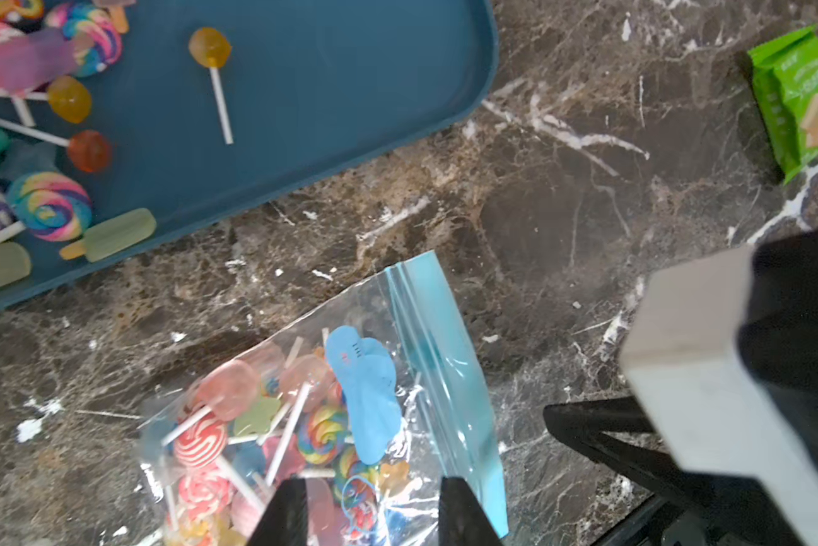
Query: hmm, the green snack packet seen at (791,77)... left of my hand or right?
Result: Right.
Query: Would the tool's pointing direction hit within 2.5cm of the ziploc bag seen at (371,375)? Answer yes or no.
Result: No.
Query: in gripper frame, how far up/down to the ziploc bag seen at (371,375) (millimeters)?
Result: 35mm down.
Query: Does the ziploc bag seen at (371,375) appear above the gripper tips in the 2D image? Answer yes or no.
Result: Yes.
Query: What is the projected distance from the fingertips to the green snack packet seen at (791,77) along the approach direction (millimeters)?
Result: Approximately 209mm.
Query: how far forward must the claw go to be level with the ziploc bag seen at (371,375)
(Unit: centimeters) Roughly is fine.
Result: Approximately 8cm.
